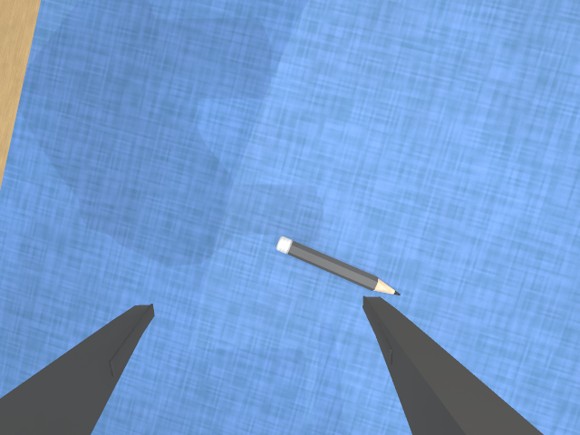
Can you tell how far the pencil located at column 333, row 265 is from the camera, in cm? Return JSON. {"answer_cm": 21.8}
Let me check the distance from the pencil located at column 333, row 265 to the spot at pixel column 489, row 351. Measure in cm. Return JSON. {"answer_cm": 12.3}
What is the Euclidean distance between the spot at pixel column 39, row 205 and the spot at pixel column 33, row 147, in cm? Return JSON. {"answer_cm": 4.4}
